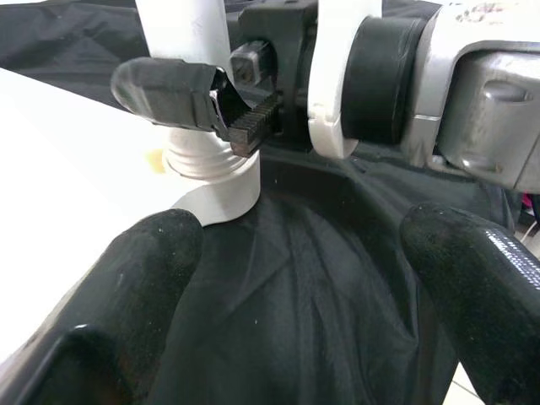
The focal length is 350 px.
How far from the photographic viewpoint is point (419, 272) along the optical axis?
0.089 meters

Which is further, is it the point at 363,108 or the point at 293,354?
the point at 293,354

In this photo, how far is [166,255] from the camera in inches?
3.04

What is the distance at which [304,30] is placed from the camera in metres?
0.108

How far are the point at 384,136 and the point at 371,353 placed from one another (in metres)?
0.103

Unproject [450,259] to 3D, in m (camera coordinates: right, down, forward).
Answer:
(0.039, 0.013, 0.076)

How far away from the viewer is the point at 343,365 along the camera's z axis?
0.153 meters

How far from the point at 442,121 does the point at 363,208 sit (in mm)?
117

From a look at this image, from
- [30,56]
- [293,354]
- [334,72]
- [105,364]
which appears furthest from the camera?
[30,56]

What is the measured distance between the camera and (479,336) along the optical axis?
66 millimetres

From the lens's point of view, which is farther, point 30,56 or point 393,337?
point 30,56

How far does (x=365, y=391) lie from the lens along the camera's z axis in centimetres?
14.7

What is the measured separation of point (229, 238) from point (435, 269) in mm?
141

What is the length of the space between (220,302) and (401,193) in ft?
0.455

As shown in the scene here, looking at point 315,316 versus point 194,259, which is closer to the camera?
point 194,259

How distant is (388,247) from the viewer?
0.638ft

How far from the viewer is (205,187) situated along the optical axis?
7.68 inches

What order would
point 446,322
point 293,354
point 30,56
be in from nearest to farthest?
1. point 446,322
2. point 293,354
3. point 30,56

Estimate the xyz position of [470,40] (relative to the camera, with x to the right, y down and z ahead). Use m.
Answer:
(0.050, -0.041, 0.086)

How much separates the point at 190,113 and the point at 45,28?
1.315 feet

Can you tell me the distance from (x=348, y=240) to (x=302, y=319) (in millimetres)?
55

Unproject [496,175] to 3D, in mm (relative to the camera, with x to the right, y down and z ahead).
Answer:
(63, -8, 95)

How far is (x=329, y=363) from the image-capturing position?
0.505 ft
